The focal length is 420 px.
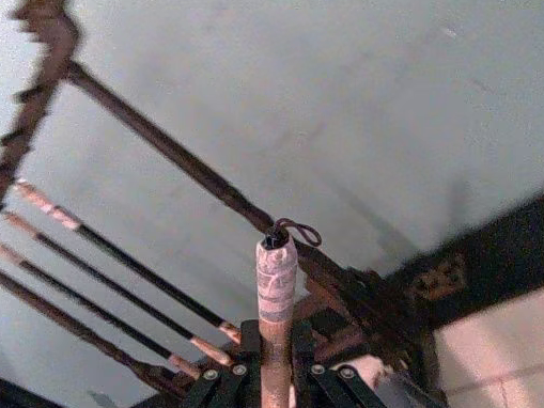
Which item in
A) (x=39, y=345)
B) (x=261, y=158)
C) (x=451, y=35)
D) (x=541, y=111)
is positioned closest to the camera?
(x=451, y=35)

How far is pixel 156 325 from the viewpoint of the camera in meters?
0.623

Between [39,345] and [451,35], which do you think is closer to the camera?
[451,35]

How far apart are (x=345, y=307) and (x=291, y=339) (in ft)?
0.499

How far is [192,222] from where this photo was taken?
464mm

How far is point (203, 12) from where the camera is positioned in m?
0.314

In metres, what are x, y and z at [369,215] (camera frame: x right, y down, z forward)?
(0.093, 0.011, 0.409)

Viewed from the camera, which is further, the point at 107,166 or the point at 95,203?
the point at 95,203

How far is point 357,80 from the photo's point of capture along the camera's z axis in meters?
0.327

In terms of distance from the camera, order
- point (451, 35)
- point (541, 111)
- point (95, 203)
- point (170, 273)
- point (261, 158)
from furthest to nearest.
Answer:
point (170, 273) → point (95, 203) → point (261, 158) → point (541, 111) → point (451, 35)

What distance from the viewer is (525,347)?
277 mm

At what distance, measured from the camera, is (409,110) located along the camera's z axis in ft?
1.096

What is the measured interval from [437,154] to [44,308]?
0.388m

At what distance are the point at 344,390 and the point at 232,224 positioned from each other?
1.076 ft

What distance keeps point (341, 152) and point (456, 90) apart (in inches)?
4.03

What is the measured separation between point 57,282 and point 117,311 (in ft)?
0.949

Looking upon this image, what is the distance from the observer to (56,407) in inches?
36.32

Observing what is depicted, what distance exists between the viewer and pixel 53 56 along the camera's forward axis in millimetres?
234

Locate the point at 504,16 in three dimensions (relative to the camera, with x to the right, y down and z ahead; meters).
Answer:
(0.154, -0.124, 0.280)

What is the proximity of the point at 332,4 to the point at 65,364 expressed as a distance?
2.601 feet

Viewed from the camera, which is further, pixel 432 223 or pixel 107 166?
pixel 107 166

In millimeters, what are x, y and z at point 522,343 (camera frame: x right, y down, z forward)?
(164, 92, 281)

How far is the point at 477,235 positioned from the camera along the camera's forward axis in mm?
381
